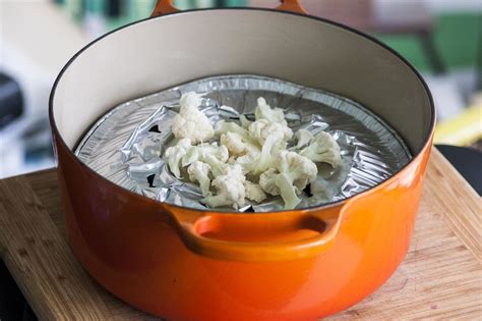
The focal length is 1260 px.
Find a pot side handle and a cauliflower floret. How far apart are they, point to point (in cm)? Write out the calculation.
Pot side handle: pixel (258, 232), depth ≈ 77.2 cm
Cauliflower floret: pixel (293, 176), depth ≈ 87.9 cm
Gap in the image plane ≈ 4.2 cm
Depth gap = 87.9 - 77.2 = 10.7 cm
Total distance = sqrt(gap in the image plane^2 + depth gap^2) = sqrt(4.2^2 + 10.7^2) = 11.5 cm
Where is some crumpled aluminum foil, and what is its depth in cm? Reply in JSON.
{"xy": [228, 99], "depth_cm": 101.1}
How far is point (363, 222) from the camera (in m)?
0.791
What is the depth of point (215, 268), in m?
0.784
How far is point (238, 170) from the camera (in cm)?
87.2
